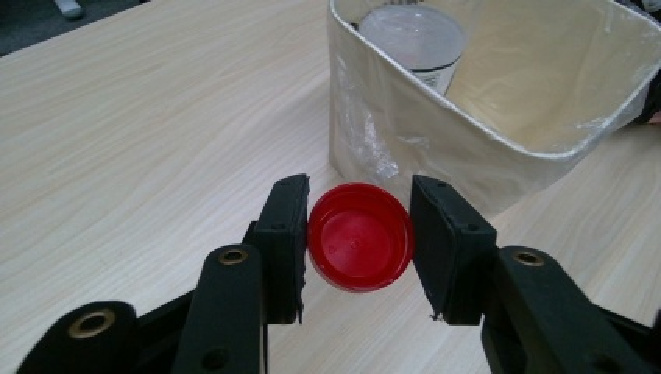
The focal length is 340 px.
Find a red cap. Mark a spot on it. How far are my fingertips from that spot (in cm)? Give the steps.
Where the fingertips would meet: at (359, 209), depth ≈ 11.4 cm
Red cap: at (359, 248), depth ≈ 9.5 cm
Ahead = object depth − fingertip depth = 9.5 − 11.4 = -1.9 cm
Right of the fingertips ≈ -0.2 cm
Down from the fingertips ≈ 1.0 cm
Distance = √(ahead² + right² + down²) = √((-1.9)² + (-0.2)² + 1.0²) = 2.2 cm
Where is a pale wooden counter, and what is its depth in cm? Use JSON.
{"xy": [133, 141], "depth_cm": 31.1}
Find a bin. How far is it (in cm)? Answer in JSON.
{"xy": [406, 133], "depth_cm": 18.1}
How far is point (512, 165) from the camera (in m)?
0.15
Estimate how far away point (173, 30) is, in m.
0.39
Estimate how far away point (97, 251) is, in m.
0.26
